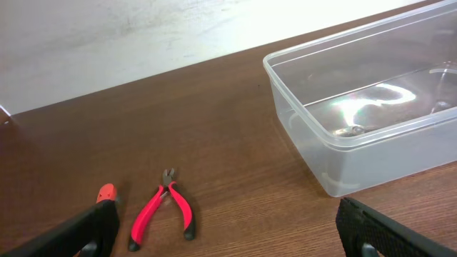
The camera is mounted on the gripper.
### On which side, left or right, of the fingers is the small pliers at <170, 186>?
A) left
B) right
A

### How far must I push the gripper forward so the fingertips line up with the small pliers at <170, 186>?
A) 25.0 cm
B) 16.2 cm
B

